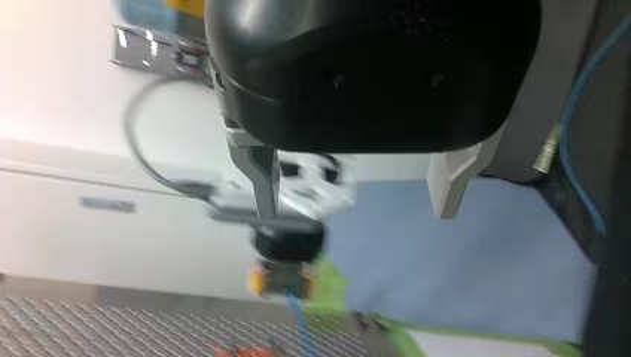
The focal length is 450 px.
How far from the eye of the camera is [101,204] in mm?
1049

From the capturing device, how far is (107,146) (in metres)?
1.26

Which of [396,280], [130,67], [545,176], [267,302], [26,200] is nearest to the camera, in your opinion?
[267,302]

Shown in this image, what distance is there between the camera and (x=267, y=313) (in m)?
0.65

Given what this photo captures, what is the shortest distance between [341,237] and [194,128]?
0.57 meters

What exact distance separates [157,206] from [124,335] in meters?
0.58

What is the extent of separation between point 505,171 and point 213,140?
2.648 feet

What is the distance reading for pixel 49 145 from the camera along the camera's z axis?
48.32 inches

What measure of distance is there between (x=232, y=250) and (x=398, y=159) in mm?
536

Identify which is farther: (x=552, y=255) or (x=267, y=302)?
(x=552, y=255)

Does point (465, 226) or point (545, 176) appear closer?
point (465, 226)

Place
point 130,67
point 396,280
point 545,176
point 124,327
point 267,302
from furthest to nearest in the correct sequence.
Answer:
point 130,67, point 545,176, point 396,280, point 267,302, point 124,327

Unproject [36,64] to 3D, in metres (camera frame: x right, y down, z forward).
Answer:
(-0.741, -0.334, 1.180)

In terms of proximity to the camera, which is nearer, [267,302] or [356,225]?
[267,302]

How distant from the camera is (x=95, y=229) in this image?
1.06 meters

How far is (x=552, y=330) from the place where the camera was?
82.8 centimetres

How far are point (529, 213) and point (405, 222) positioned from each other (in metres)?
0.30

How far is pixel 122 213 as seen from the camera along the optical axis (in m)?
1.06

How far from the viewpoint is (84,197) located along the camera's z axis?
103.9cm

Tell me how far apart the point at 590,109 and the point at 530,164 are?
182 mm

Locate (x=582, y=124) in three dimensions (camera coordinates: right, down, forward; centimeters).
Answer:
(60.3, -15.8, 104.6)

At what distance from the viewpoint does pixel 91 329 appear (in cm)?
52.8

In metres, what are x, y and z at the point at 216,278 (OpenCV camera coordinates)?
(-0.260, 0.216, 1.129)
